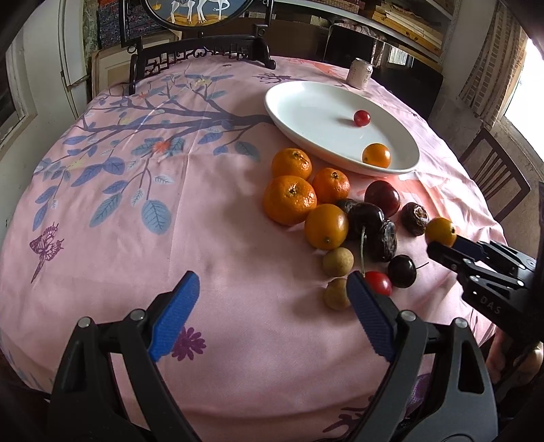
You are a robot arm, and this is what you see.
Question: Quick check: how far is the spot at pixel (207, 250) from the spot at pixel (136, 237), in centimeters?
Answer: 6.8cm

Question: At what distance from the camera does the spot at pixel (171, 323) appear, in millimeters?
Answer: 74mm

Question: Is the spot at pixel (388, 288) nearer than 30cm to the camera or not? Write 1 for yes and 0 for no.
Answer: 1

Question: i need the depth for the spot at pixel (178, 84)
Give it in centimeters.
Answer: 35.3cm

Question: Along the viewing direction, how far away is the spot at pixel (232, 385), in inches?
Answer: 3.9in

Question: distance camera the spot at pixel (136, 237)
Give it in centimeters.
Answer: 15.4cm

